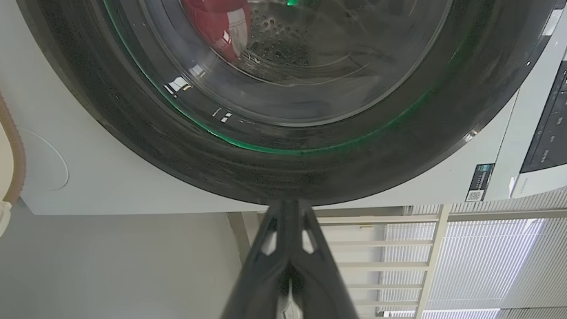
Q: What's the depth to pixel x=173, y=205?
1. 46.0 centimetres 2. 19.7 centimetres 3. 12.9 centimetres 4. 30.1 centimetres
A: 1.
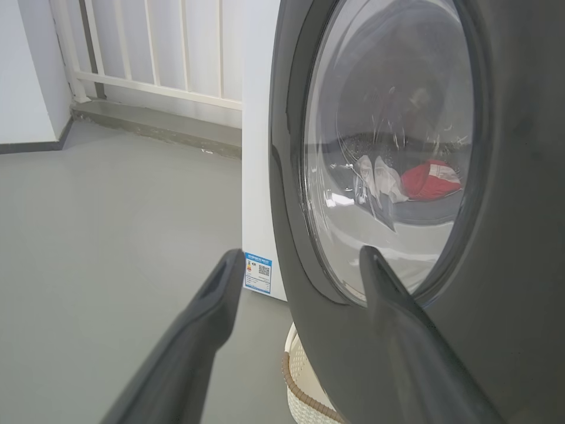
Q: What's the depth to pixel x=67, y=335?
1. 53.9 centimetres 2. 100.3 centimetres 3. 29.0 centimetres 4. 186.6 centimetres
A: 1.
